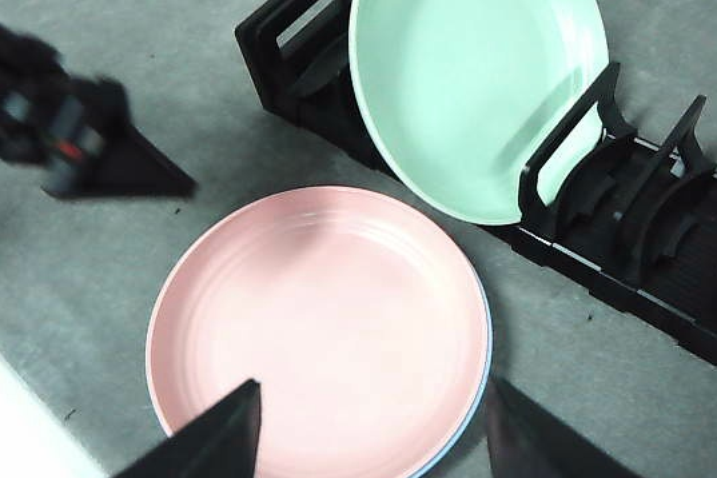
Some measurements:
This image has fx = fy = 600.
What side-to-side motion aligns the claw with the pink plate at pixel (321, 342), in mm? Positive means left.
31
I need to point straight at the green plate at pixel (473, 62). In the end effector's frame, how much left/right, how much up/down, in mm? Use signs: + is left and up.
(-67, 46)
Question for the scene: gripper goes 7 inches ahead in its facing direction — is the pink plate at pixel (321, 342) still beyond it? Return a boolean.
true
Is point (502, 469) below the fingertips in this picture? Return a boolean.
true
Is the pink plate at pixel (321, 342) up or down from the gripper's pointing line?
down
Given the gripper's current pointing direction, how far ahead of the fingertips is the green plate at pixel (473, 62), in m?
0.304
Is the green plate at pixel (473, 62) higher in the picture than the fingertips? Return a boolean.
true
